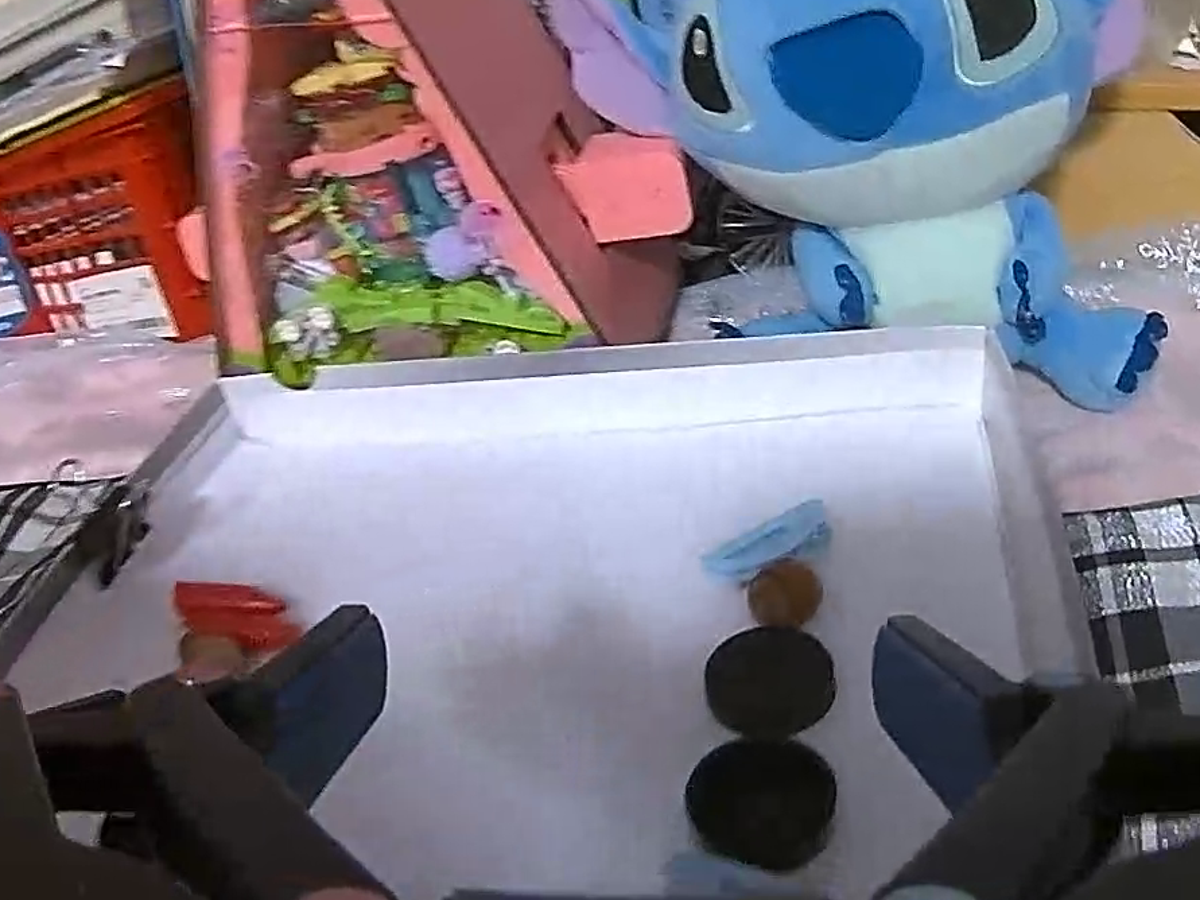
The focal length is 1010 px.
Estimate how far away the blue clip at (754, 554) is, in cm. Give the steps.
Actual size ≈ 3.6 cm
Edge pixels: (713, 575), (828, 518)
Size in pixels = sqrt((828 - 713)^2 + (575 - 518)^2) = 128 px
Distance = focal length * actual size / size in pixels = 1010 * 3.6 / 128 = 28.4 cm
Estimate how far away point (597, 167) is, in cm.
35.6
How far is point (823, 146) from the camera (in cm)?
29.6
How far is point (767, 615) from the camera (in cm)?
25.9
